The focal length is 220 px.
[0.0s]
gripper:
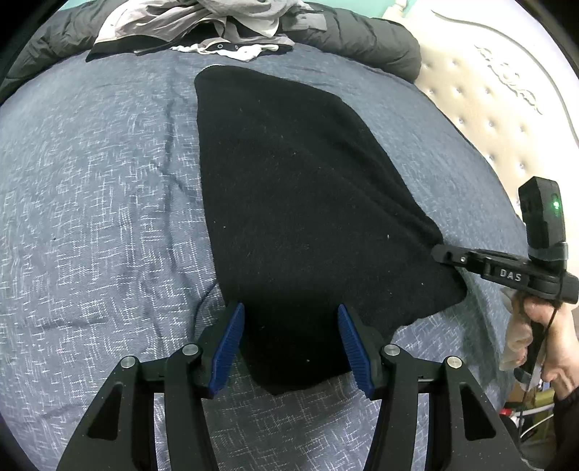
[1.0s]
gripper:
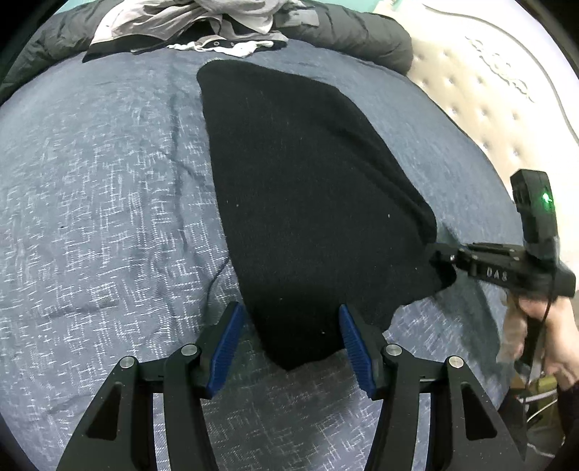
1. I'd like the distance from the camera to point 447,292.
Around 22.1 cm.
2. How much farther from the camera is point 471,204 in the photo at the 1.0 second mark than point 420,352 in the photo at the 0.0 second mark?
15.7 cm.
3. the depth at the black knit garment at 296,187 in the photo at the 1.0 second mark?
Around 16.1 cm.
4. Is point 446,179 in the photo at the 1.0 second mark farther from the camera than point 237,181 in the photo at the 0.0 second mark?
Yep.
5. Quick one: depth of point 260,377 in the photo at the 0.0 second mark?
Around 12.9 cm.
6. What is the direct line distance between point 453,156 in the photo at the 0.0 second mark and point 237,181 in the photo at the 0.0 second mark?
Around 60.1 cm.
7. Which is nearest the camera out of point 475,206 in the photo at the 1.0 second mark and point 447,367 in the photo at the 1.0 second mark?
Point 447,367 in the photo at the 1.0 second mark.
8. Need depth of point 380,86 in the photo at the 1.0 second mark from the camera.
Around 51.3 cm.
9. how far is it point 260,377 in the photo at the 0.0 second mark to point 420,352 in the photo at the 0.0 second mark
Around 16.1 cm.
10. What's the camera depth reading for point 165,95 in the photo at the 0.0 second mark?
Around 21.6 cm.
